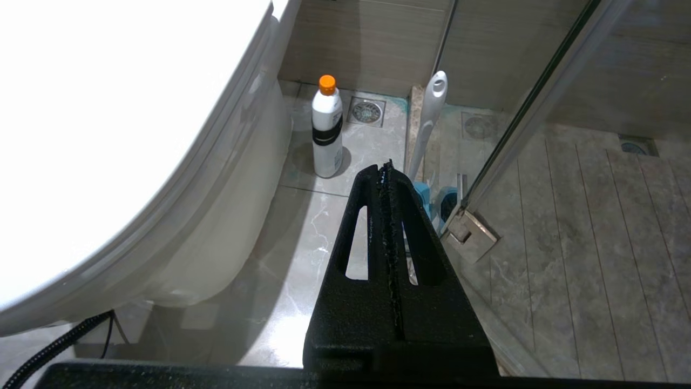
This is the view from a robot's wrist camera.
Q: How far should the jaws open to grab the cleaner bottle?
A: I'd put it at 0.062 metres.
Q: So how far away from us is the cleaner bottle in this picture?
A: About 0.680 metres.
